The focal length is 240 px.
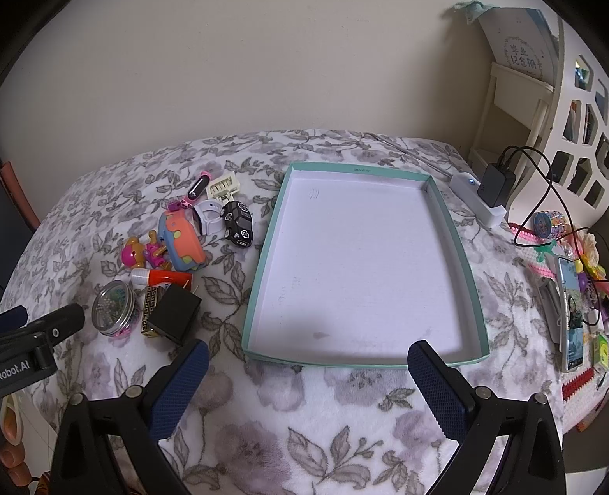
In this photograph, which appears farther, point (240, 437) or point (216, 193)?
point (216, 193)

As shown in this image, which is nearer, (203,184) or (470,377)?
(470,377)

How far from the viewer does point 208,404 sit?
17.1cm

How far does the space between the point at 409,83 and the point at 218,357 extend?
0.642 meters

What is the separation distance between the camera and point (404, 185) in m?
0.364

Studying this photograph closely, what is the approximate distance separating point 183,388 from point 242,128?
0.608 meters

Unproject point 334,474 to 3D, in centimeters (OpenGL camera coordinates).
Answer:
(2.4, -18.3, -12.8)

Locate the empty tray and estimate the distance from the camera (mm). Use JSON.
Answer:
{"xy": [464, 269], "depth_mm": 232}

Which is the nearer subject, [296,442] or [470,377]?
[296,442]

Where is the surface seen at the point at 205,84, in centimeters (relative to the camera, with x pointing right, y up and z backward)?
(-24.4, 41.3, -46.1)

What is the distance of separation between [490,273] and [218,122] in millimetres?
656

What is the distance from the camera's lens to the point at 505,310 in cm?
21.3

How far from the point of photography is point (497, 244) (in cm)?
28.3

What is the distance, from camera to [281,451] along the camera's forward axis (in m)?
0.144

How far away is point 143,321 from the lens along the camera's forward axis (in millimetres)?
212

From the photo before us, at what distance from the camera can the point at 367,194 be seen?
1.151 ft

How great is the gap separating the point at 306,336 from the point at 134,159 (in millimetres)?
704

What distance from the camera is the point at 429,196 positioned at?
0.347 meters
